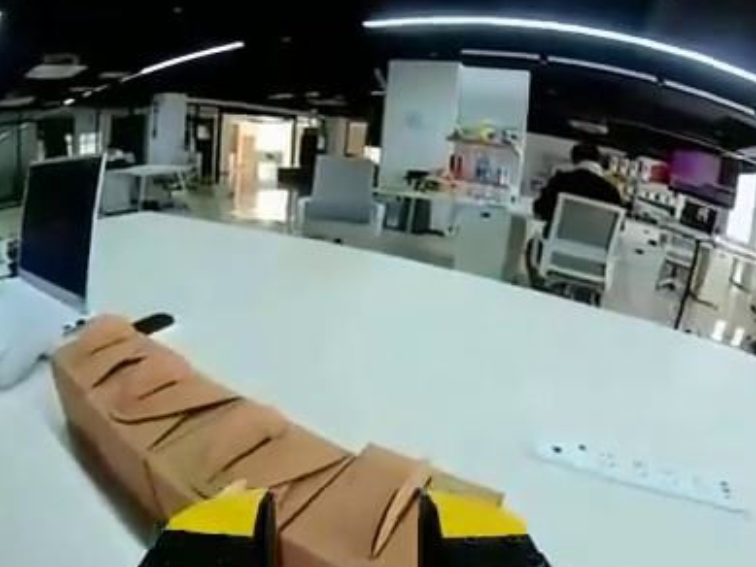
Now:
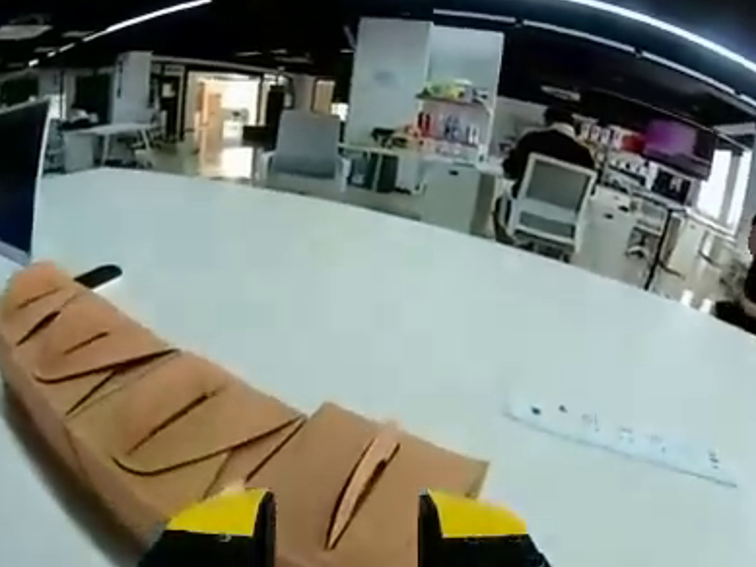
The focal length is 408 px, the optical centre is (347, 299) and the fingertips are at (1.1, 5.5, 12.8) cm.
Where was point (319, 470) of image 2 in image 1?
[365, 497]
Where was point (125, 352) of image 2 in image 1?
[195, 399]
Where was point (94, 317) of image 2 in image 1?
[164, 367]
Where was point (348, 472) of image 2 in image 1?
[389, 498]
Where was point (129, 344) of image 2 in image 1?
[198, 392]
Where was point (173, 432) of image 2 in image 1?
[242, 468]
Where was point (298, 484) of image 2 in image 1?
[347, 507]
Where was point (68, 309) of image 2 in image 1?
[139, 359]
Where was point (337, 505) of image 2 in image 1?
[380, 523]
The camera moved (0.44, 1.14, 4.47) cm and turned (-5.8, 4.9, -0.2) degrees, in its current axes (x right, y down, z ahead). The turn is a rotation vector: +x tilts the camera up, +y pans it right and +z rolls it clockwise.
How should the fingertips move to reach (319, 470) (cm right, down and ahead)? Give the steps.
Match in image 1: (365, 497)
Lens distortion: too large to triangulate
Depth ≈ 17.3 cm
Right of the camera ≈ -1.3 cm
Down from the camera ≈ 7.8 cm
Offset = (right, down, depth) - fingertips = (-1.3, 7.8, 17.3) - (1.1, 5.5, 12.8) = (-2.4, 2.3, 4.5) cm
Between the fingers? no
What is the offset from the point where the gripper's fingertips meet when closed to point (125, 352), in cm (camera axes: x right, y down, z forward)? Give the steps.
Match in image 1: (195, 399)
Lens distortion: too large to triangulate
Depth ≈ 22.6 cm
Right of the camera ≈ -13.9 cm
Down from the camera ≈ 3.3 cm
Offset = (right, down, depth) - fingertips = (-13.9, 3.3, 22.6) - (1.1, 5.5, 12.8) = (-15.0, -2.2, 9.8) cm
Between the fingers? no
